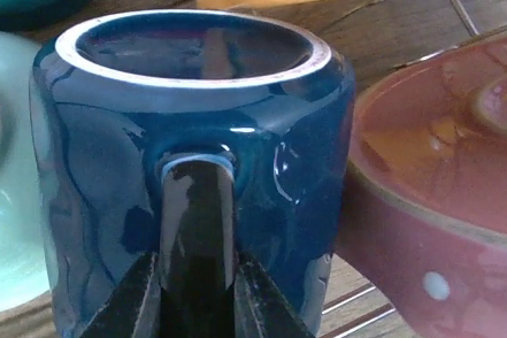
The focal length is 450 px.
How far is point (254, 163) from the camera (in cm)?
9.2
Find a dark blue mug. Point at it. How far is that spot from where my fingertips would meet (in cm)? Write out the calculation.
Where the fingertips would meet: pixel (196, 281), depth: about 9.5 cm
Dark blue mug: pixel (140, 95), depth: about 9.2 cm
Ahead = object depth - fingertip depth = 9.2 - 9.5 = -0.3 cm
Right of the fingertips: about -1.1 cm
Down from the fingertips: about -3.9 cm
Distance = sqrt(ahead^2 + right^2 + down^2) = sqrt((-0.3)^2 + (-1.1)^2 + (-3.9)^2) = 4.1 cm
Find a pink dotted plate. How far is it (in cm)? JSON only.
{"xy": [450, 216], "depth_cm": 10.7}
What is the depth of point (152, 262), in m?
0.085
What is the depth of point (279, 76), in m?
0.101
